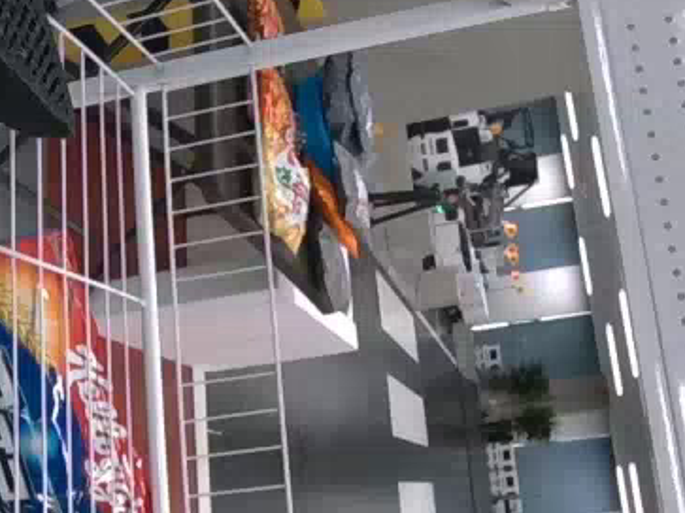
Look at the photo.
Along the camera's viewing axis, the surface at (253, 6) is 147 cm out.
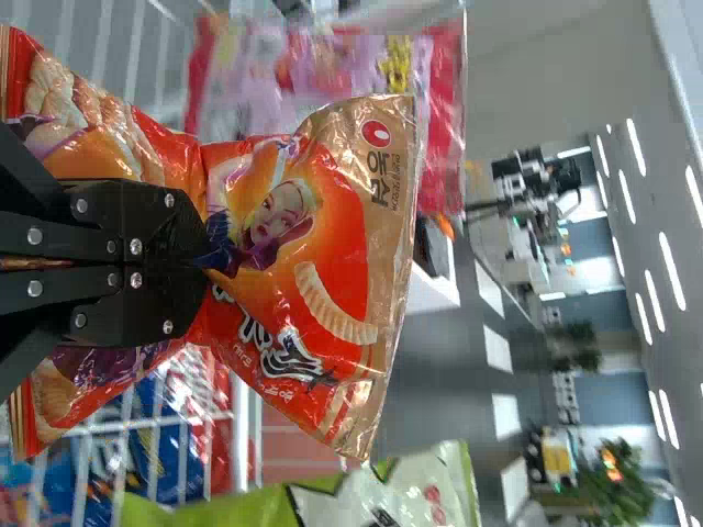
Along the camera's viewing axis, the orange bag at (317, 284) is 14 cm out.
